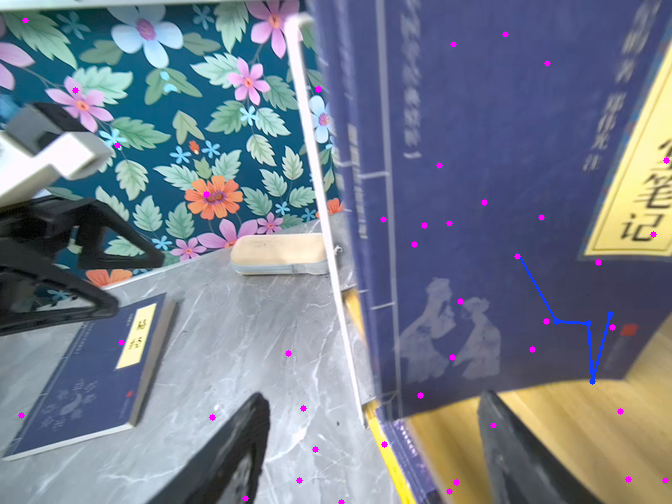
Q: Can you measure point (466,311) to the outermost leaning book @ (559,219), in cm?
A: roughly 4.7 cm
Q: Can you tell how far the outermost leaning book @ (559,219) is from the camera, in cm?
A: It's roughly 9.2 cm from the lens.
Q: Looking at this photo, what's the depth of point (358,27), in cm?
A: Its depth is about 6.9 cm.
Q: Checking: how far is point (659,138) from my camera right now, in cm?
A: 7.3 cm from the camera.
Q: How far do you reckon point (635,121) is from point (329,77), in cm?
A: 9.0 cm
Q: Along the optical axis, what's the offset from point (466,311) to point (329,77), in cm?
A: -3.7 cm.
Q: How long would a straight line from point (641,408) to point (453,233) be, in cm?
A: My estimate is 14.0 cm.
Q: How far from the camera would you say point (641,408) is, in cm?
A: 12.7 cm, roughly.
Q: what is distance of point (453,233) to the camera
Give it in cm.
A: 9.7 cm, roughly.
